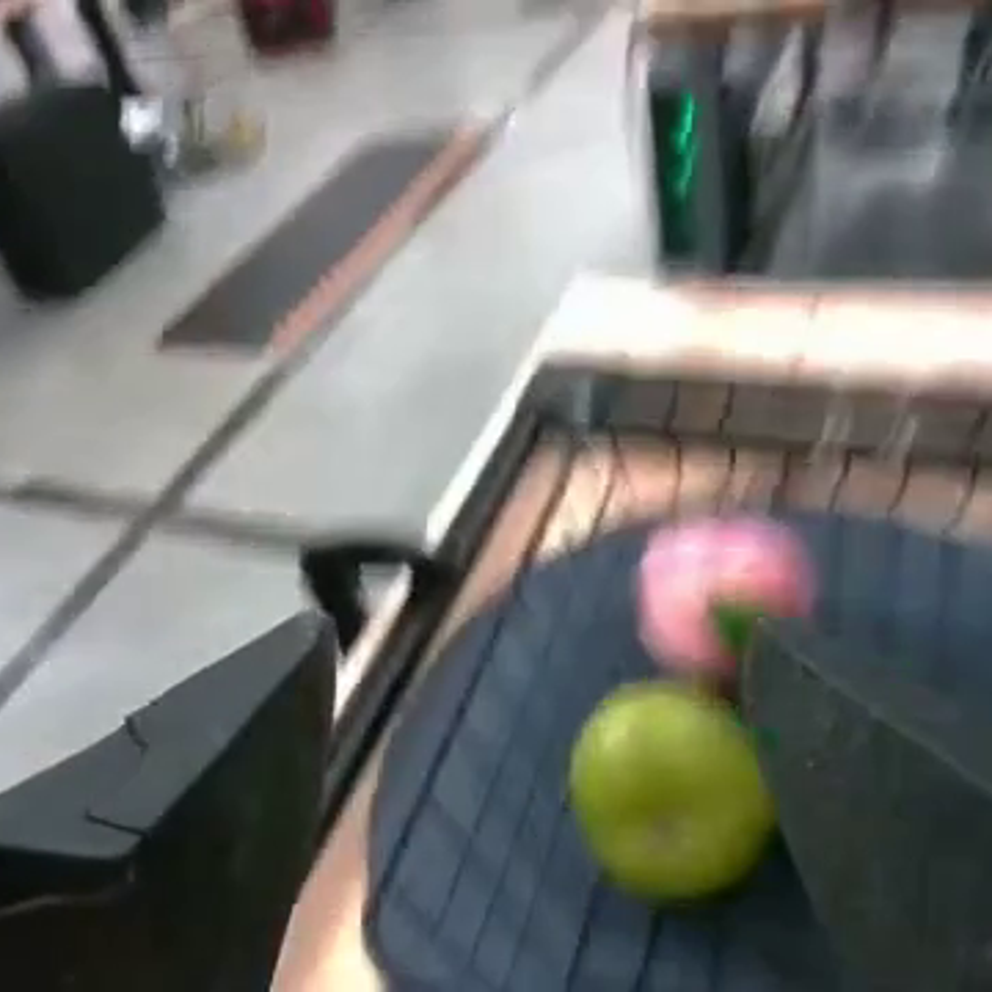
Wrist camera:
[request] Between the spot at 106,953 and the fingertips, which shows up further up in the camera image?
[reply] The fingertips
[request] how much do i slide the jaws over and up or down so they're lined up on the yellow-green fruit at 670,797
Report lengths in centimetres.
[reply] Right 6.4 cm / down 16.7 cm
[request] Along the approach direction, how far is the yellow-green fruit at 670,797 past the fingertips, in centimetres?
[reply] 18.6 cm
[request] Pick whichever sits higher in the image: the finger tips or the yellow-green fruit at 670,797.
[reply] The finger tips
